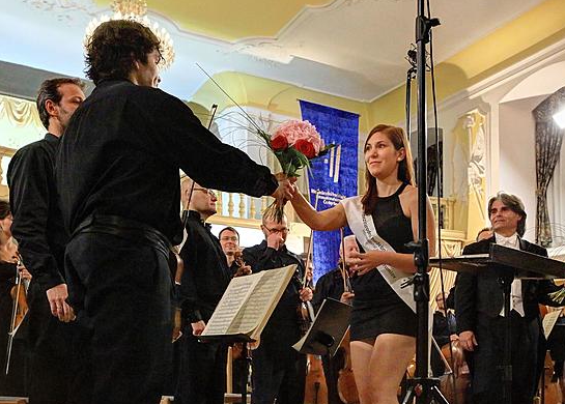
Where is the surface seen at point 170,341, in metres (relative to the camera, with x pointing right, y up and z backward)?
(-0.31, -0.38, -2.02)

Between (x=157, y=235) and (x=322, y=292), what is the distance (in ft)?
12.5

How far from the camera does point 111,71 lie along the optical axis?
7.09 ft

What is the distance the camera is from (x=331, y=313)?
145 inches

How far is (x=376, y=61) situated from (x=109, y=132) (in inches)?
381

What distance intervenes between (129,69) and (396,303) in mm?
1271

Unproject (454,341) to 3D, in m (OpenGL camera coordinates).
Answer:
(1.11, -0.90, -4.75)

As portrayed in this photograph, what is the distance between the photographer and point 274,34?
420 inches

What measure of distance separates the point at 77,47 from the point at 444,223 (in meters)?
6.02

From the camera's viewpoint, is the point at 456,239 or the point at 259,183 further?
the point at 456,239

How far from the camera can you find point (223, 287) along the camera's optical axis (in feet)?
13.3

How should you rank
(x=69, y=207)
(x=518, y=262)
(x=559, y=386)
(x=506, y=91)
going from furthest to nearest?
(x=506, y=91) → (x=559, y=386) → (x=518, y=262) → (x=69, y=207)

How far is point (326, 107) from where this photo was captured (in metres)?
10.7

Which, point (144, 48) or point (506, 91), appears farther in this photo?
point (506, 91)

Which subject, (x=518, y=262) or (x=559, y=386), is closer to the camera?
(x=518, y=262)

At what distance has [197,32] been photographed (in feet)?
34.6

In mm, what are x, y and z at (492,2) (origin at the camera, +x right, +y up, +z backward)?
(2674, 2534, -9419)

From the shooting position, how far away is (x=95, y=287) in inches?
76.2

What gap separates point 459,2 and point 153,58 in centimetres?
801

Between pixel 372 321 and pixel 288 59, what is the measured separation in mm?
8940

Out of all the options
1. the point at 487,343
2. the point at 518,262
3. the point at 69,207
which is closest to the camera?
the point at 69,207

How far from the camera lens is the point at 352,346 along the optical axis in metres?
2.79

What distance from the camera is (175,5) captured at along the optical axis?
32.4ft
